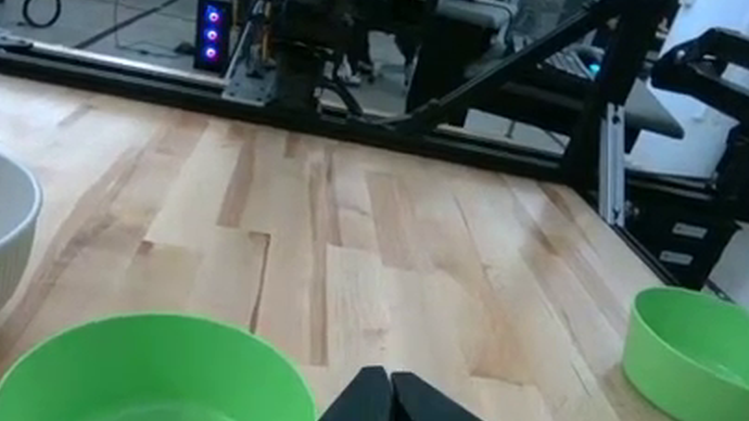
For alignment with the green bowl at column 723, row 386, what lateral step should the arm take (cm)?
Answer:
20.5 centimetres to the right
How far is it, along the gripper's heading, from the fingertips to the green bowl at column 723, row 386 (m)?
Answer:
0.197 metres
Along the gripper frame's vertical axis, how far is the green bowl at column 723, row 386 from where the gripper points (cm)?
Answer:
10.8 centimetres down
